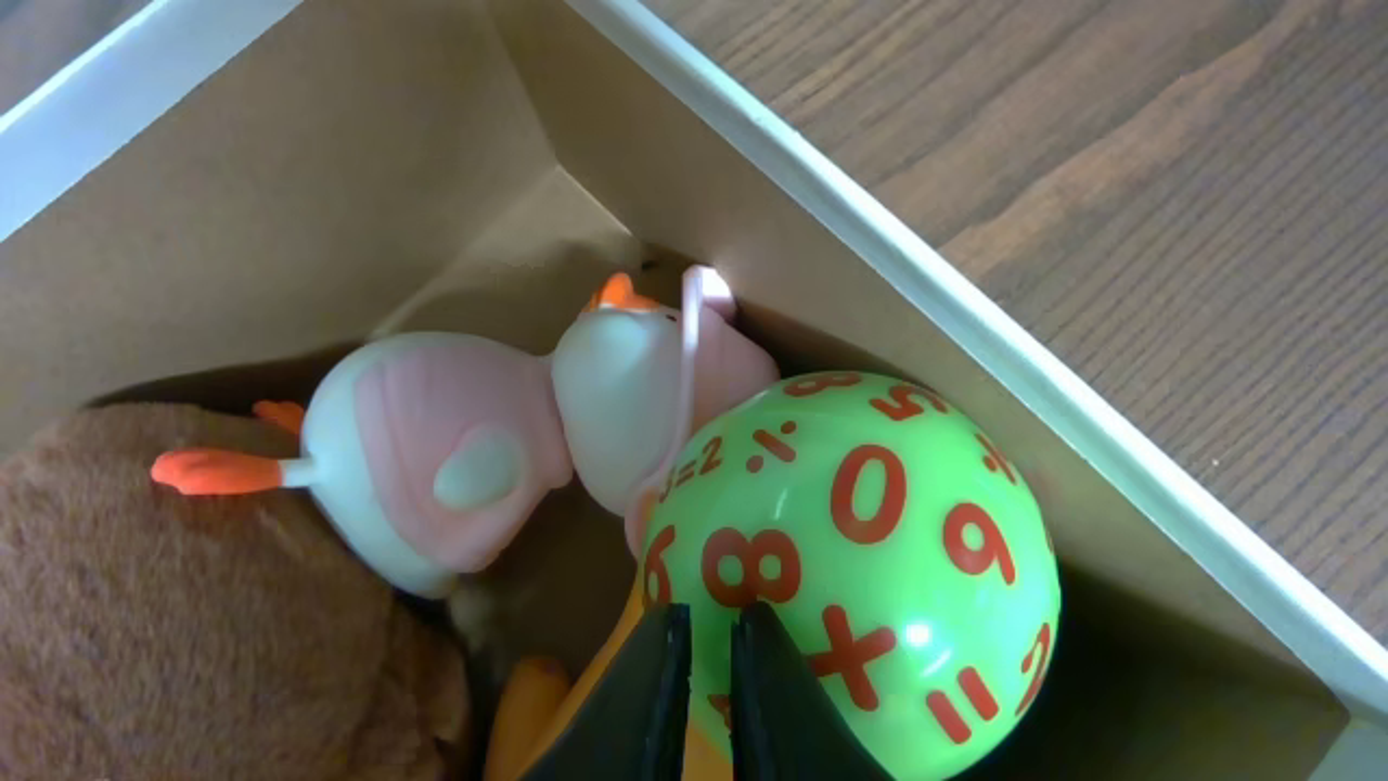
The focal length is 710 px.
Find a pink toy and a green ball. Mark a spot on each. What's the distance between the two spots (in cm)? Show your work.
Pink toy: pixel (450, 426), depth ≈ 13.2 cm
Green ball: pixel (846, 510), depth ≈ 9.0 cm
Offset across the image ≈ 6.6 cm
Depth offset = 13.2 − 9.0 = 4.2 cm
Total distance = √(offset across the image² + depth offset²) = √(6.6² + 4.2²) = 7.8 cm
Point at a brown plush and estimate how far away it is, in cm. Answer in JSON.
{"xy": [220, 654], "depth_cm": 11.1}
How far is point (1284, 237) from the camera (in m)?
0.191
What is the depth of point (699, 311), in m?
0.134
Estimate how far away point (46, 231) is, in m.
0.110
